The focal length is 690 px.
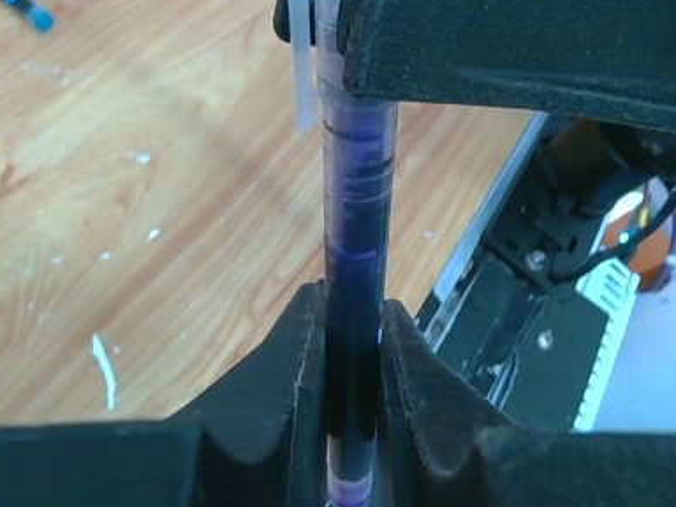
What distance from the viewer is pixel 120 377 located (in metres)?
0.31

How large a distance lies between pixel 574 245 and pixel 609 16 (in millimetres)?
390

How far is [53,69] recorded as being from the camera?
0.35 m

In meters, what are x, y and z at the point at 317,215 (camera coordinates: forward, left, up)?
(0.390, 0.011, 0.022)

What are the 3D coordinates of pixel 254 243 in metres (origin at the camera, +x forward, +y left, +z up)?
(0.367, 0.044, 0.005)

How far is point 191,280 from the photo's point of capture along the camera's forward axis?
1.130ft

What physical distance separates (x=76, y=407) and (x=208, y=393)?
9.21 inches

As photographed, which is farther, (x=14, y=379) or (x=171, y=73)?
(x=171, y=73)

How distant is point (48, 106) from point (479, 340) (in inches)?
10.57

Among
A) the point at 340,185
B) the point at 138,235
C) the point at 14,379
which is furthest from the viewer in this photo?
the point at 138,235

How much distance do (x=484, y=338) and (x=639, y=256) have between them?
0.543 feet

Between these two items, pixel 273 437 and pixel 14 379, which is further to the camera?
pixel 14 379

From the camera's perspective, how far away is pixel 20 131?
13.22 inches

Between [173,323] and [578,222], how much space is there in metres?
0.28

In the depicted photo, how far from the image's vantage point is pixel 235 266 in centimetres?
35.7

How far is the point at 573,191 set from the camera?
1.480 feet

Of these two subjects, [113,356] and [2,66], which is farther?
[2,66]

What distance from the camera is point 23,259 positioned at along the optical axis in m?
0.32

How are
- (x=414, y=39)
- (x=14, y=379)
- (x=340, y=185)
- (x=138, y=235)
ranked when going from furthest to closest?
1. (x=138, y=235)
2. (x=14, y=379)
3. (x=340, y=185)
4. (x=414, y=39)

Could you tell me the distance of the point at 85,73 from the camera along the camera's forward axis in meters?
0.36

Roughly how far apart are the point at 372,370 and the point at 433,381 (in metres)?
0.03

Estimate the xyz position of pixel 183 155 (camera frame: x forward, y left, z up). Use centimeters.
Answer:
(36.9, 8.2, 5.2)

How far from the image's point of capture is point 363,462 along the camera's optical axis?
0.449 ft
